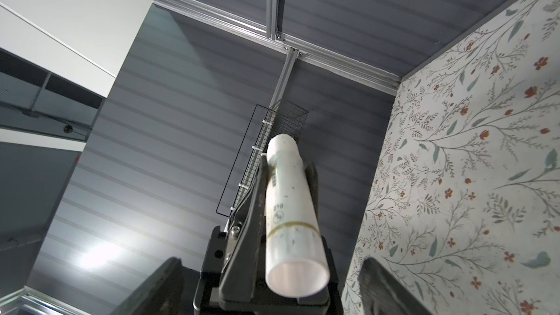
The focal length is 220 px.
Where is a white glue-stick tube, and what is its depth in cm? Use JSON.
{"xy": [296, 266], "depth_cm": 8.3}
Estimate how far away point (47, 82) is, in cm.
196.6
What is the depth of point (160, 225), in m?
0.711
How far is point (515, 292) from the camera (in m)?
0.250
